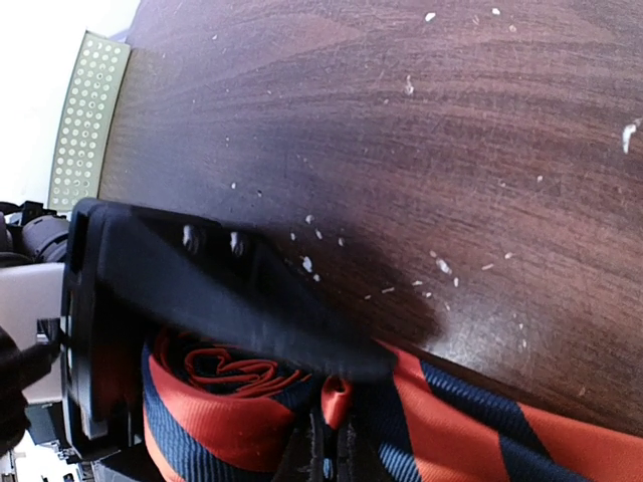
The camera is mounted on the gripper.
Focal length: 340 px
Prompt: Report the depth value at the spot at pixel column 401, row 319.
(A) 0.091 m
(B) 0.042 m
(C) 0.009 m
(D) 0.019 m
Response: (A)

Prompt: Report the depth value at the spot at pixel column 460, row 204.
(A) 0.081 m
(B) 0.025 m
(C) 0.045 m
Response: (A)

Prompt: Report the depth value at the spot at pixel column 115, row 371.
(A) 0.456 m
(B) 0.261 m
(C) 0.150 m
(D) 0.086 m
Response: (D)

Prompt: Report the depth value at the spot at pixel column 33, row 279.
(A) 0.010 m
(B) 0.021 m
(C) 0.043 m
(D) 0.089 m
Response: (D)

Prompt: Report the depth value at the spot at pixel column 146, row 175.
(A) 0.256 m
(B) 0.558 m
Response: (A)

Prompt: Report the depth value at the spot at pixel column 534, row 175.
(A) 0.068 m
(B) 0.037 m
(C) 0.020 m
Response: (A)

